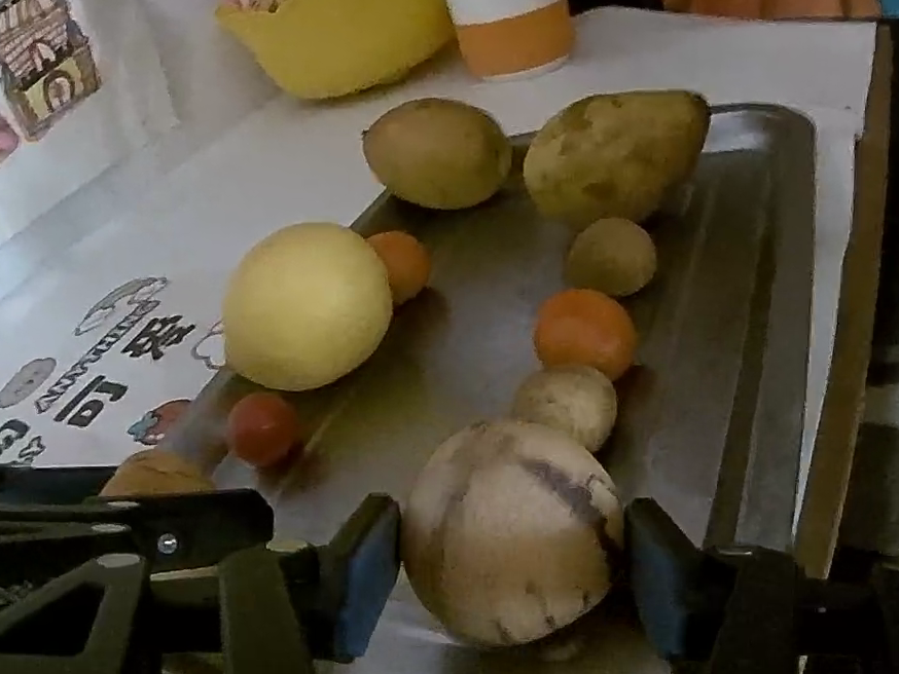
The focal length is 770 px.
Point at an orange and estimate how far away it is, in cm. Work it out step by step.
Position in the image: (585, 326)
Edges: (537, 322), (637, 342)
Span in pixels = √((637 − 537)² + (342 − 322)²) = 102 px
Real span ≈ 2.9 cm
Distance = focal length × real span ÷ span in pixels = 770 × 2.9 ÷ 102 = 21.9 cm
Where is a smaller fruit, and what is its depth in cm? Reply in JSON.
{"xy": [265, 428], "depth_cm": 23.1}
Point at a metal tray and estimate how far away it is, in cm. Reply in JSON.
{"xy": [711, 414], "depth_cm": 19.9}
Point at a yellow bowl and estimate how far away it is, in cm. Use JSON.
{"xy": [357, 34], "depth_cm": 49.9}
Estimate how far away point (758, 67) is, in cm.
42.6
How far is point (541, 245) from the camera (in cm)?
30.7
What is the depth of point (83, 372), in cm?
32.7
